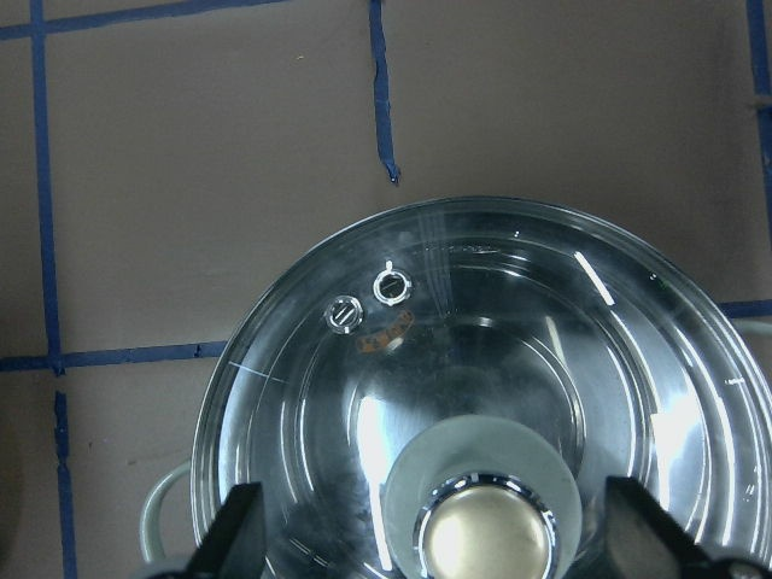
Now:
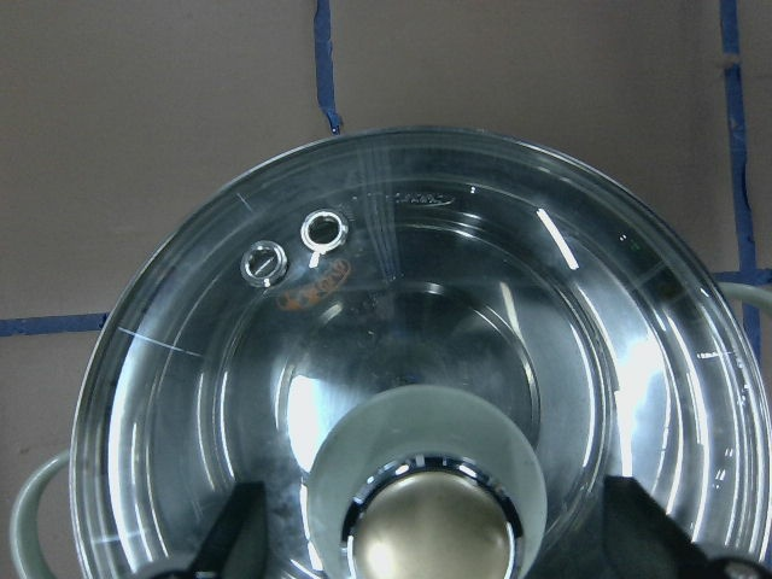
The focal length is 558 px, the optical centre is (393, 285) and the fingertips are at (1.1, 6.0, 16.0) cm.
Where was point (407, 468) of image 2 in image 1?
[464, 483]
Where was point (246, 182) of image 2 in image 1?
[326, 246]
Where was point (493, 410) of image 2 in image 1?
[536, 436]
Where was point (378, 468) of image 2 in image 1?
[441, 483]
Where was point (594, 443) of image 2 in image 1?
[634, 461]
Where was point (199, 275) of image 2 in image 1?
[288, 320]
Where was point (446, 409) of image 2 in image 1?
[496, 435]
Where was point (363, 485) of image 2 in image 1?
[429, 496]
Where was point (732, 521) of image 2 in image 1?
[756, 532]
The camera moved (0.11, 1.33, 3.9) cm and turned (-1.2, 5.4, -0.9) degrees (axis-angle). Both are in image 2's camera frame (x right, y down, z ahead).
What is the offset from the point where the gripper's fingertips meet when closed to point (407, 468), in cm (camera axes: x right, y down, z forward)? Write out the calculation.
Match in image 1: (464, 483)
Lens distortion: small
Without the rotation = (464, 483) rotated by (1.2, -5.4, 0.9) degrees = (408, 469)
Disparity in x = 408 - 407 = 1 px, too small to triangulate
Depth: about 13.6 cm
Right of the camera = (x - centre x) * depth / focal length = (407 - 393) * 13.6 / 558 = 0.3 cm
Down from the camera = (y - centre y) * depth / focal length = (468 - 285) * 13.6 / 558 = 4.5 cm
From the fingertips = (right, down, depth) - fingertips = (0.3, 4.5, 13.6) - (1.1, 6.0, 16.0) = (-0.8, -1.5, -2.4) cm
Is that point where the fingertips would close? maybe
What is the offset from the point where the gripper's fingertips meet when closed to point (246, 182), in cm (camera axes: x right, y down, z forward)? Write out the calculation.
Match in image 1: (326, 246)
Lens distortion: small
Without the rotation = (326, 246) rotated by (1.2, -5.4, 0.9) degrees = (272, 232)
Disparity in y = 232 - 182 = 50 px
Pixels from centre = 232 - 285 = -53 px
Depth = (focal length * move down - pixels from centre * move ahead) / disparity = (558 * 1.33 - (-53) * 3.9) / 50 = (742.14 - (-206.7)) / 50 = 948.84 / 50 = 19.0 cm
Right of the camera = (x - centre x) * depth / focal length = (246 - 393) * 19.0 / 558 = -5.0 cm
Down from the camera = (y - centre y) * depth / focal length = (182 - 285) * 19.0 / 558 = -3.5 cm
From the fingertips = (right, down, depth) - fingertips = (-5.0, -3.5, 19.0) - (1.1, 6.0, 16.0) = (-6.1, -9.5, 3.0) cm
Is that point where the fingertips would close? no
